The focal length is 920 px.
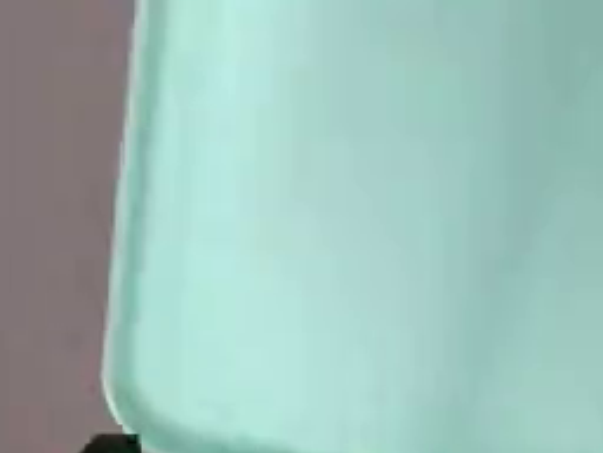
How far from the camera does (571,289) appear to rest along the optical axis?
1.024 feet

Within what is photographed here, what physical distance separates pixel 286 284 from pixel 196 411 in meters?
0.064

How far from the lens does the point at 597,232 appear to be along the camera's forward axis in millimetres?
302

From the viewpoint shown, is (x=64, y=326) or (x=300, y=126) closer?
(x=300, y=126)

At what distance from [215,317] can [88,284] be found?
0.152ft

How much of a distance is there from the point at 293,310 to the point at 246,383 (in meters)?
0.036

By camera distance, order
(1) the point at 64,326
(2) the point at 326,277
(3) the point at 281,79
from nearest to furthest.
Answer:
(3) the point at 281,79 → (2) the point at 326,277 → (1) the point at 64,326

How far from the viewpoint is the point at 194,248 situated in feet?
1.089

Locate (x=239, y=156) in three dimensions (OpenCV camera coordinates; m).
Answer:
(-0.020, -0.024, 0.316)

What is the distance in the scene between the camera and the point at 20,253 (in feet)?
1.132

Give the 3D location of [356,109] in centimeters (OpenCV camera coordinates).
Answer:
(1.9, -3.9, 30.2)

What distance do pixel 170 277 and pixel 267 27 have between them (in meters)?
0.097

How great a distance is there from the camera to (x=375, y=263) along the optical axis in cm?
32.2

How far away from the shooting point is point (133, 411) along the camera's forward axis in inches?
14.25

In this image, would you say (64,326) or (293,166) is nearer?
(293,166)

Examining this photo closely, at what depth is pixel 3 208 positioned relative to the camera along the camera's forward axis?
0.339 meters

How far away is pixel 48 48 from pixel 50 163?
0.040 meters

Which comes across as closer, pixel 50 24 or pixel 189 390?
pixel 50 24

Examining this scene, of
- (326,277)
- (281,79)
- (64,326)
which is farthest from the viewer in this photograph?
(64,326)

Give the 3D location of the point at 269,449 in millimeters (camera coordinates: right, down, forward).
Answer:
(-10, 83, 358)

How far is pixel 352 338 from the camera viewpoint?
0.334m

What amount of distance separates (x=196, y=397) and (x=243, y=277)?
0.053 m

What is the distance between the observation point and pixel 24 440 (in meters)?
0.375
